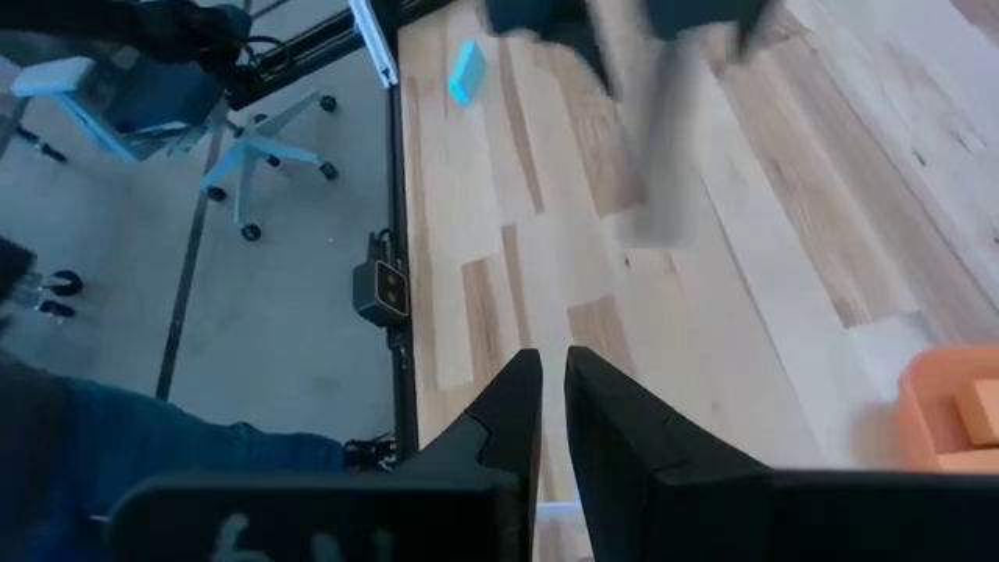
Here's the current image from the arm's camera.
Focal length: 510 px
Operator: How far does the orange bin seen at 945,369 lie from the point of view of this shot? (in m) Format: JSON
Robot: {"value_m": 0.266}
Operator: Lateral offset, tool tip to the orange bin seen at 945,369? (in m) Format: JSON Use signs: + is right.
Robot: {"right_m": 0.223}
